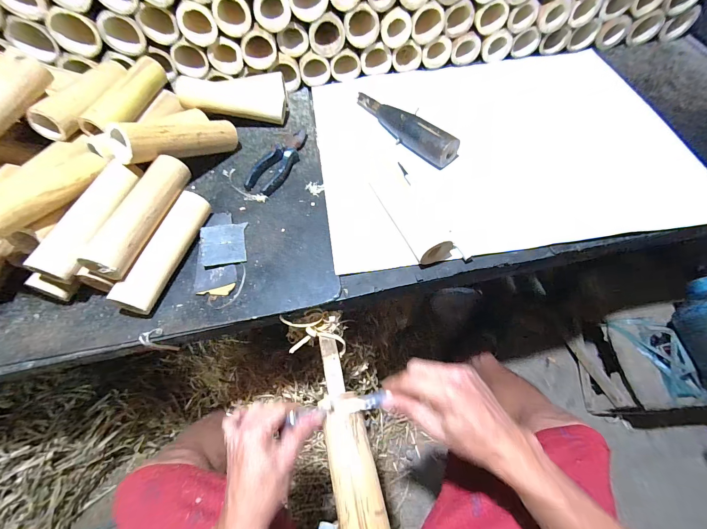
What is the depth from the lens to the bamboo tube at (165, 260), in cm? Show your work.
Opposite edges: (203, 197), (124, 309)
True size parallel to the image plane ≈ 19.1 cm
Apparent size = √((203 − 124)² + (309 − 197)²) = 137 px
Focal length ≈ 310 px
Distance from the camera = focal length × true size ÷ apparent size = 310 × 19.1 ÷ 137 = 43.2 cm
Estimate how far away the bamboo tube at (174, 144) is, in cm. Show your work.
Opposite edges: (110, 144), (237, 134)
True size parallel to the image plane ≈ 19.9 cm
Apparent size = √((237 − 110)² + (144 − 134)²) = 127 px
Distance from the camera = focal length × true size ÷ apparent size = 310 × 19.9 ÷ 127 = 48.6 cm
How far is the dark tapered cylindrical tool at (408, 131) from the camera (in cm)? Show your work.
Opposite edges: (357, 99), (456, 157)
True size parallel to the image plane ≈ 20.0 cm
Apparent size = √((456 − 357)² + (157 − 99)²) = 115 px
Distance from the camera = focal length × true size ÷ apparent size = 310 × 20.0 ÷ 115 = 53.9 cm
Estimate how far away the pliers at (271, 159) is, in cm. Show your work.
Opposite edges: (306, 132), (246, 191)
True size parallel to the image plane ≈ 14.3 cm
Apparent size = √((306 − 246)² + (191 − 132)²) = 84 px
Distance from the camera = focal length × true size ÷ apparent size = 310 × 14.3 ÷ 84 = 52.8 cm
